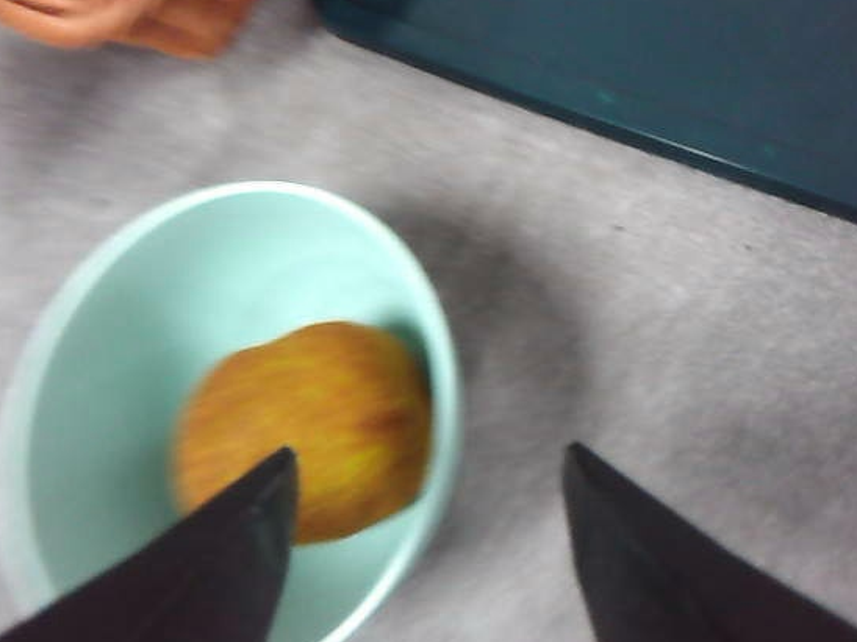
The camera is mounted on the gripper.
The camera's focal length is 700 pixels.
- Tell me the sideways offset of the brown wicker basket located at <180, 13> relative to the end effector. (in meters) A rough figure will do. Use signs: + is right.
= -0.08
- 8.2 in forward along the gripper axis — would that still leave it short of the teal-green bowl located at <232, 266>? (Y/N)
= N
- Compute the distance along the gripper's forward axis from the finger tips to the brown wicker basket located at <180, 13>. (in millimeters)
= 157
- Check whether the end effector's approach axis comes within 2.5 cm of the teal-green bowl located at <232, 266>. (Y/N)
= N
